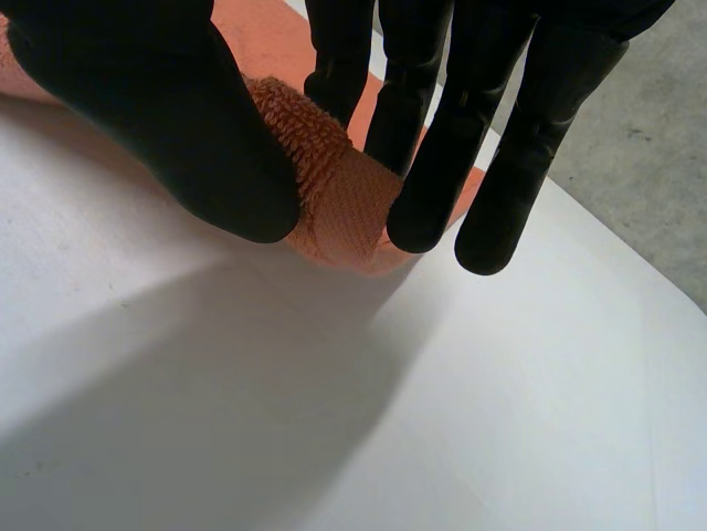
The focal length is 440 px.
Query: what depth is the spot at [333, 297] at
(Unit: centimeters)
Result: Around 19.4 centimeters.
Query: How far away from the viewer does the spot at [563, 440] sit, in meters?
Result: The depth is 0.217 meters.
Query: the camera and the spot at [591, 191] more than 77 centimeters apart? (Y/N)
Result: N
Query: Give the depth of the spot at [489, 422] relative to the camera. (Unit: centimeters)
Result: It's about 19.7 centimeters away.
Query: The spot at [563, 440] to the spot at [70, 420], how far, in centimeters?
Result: Best guess: 21.4 centimeters.
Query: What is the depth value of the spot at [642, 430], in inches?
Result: I'd estimate 10.4 inches.
